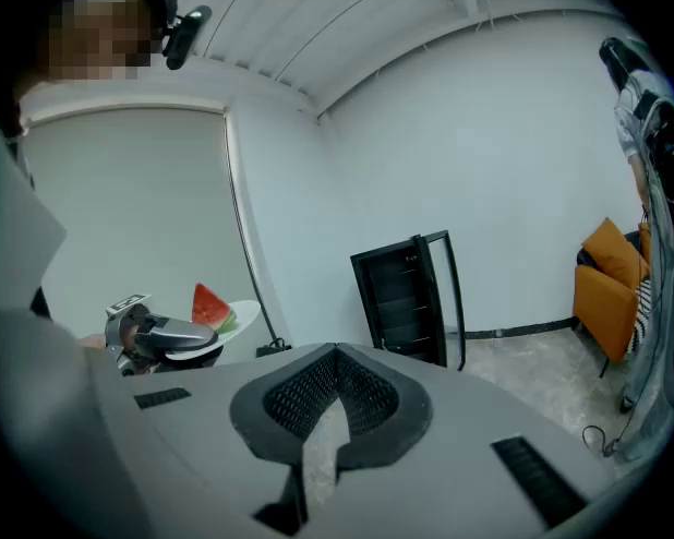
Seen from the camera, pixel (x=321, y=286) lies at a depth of 1.177 meters.
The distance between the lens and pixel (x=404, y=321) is 1.075 meters.
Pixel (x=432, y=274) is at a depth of 0.758 meters.
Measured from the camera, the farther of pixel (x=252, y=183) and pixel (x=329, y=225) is pixel (x=329, y=225).
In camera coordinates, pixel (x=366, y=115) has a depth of 1.238 meters.
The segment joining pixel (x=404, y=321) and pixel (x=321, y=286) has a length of 0.634 meters.
